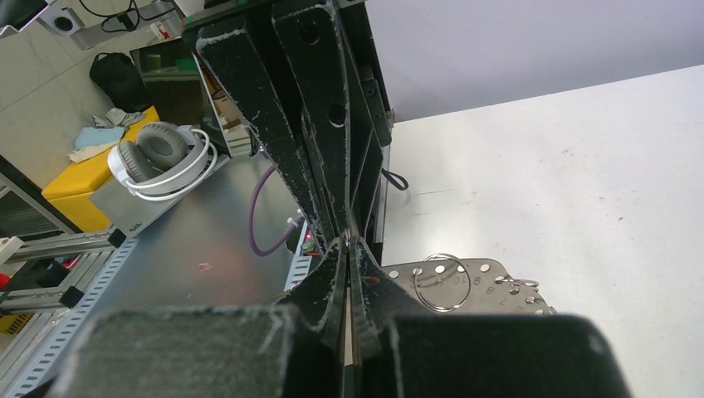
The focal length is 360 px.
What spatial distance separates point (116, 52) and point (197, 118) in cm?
235.4

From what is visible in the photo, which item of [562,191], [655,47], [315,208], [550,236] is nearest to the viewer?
[315,208]

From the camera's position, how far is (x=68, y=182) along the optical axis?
2098 mm

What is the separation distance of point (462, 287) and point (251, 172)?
1.542 feet

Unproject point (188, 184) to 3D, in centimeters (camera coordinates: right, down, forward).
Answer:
(-31.4, -3.4, 68.4)

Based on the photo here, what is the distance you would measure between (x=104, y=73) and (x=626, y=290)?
303.2 cm

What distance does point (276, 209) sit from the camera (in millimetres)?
593

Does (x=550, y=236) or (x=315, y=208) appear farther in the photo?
(x=550, y=236)

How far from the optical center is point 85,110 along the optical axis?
2.415 meters

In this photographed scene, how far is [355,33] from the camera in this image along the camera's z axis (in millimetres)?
158

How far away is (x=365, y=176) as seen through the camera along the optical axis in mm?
183

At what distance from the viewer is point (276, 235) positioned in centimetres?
54.7

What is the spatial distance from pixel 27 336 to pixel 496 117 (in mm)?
824

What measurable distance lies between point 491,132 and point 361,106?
0.465 meters

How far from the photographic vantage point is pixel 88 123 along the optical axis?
243.0cm

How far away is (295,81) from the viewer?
0.134 meters

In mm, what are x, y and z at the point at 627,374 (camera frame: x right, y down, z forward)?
(222, 140, 288)

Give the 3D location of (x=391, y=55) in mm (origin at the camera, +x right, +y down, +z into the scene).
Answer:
(72, -274, 668)

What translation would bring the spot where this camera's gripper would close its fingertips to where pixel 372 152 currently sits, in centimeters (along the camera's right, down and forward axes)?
(1.1, -4.4, 3.7)

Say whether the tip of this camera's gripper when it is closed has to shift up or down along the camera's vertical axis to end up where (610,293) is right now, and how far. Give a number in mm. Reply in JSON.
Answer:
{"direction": "down", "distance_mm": 70}

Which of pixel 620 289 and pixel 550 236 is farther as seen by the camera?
pixel 550 236

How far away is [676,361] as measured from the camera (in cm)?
28.4

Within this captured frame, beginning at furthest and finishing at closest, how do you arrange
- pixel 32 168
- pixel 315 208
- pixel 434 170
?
pixel 32 168 → pixel 434 170 → pixel 315 208

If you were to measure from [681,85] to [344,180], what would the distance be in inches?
24.78

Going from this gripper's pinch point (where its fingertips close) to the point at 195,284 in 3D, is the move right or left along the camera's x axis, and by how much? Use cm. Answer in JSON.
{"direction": "left", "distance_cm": 22.7}

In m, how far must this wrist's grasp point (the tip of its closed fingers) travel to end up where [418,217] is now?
0.345

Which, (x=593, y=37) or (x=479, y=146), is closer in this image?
(x=479, y=146)
